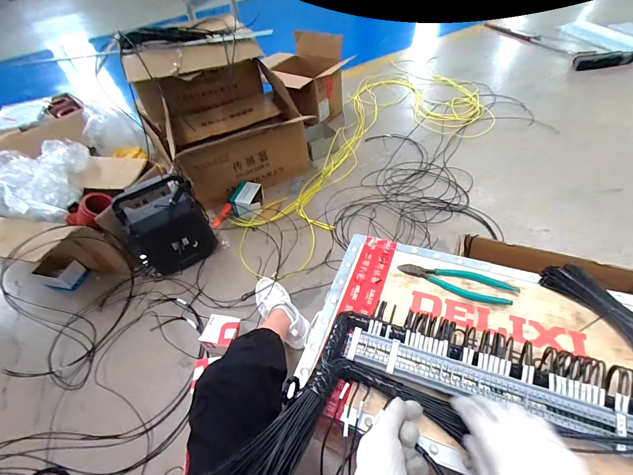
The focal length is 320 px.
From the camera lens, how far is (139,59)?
1.181 meters

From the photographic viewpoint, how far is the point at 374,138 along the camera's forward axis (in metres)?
1.658

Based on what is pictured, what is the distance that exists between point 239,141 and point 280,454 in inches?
42.35

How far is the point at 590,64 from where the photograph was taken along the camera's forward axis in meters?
2.047

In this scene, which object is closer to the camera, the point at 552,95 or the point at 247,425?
the point at 247,425

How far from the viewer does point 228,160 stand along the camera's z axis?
4.088ft

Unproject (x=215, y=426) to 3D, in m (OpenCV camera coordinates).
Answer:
(-0.145, 0.271, 0.453)

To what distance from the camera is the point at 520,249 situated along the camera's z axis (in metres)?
0.775

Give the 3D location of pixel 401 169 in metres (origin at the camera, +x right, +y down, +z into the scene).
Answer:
(0.387, -0.308, 1.433)

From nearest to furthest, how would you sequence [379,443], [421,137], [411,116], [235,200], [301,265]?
1. [379,443]
2. [301,265]
3. [235,200]
4. [421,137]
5. [411,116]

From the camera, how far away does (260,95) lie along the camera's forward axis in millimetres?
1474

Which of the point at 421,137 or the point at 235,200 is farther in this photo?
the point at 421,137

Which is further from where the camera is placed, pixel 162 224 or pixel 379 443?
pixel 162 224

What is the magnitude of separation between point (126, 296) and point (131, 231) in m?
0.246

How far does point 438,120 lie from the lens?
1727 millimetres

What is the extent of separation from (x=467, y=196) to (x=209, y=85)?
1.189 m

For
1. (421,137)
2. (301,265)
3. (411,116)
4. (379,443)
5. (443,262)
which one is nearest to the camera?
(379,443)

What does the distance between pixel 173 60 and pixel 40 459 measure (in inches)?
51.72

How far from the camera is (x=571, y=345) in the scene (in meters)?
0.456

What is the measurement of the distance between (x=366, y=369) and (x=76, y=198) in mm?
1156

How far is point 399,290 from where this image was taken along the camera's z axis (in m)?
0.540

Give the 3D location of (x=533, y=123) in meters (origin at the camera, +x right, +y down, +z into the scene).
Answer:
(1.129, -0.592, 1.638)

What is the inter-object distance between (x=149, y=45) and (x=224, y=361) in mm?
1273
